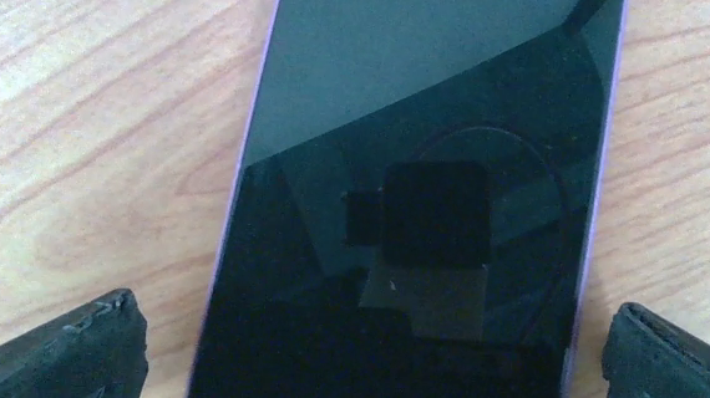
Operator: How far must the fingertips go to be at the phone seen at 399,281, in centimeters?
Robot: 0.8 cm
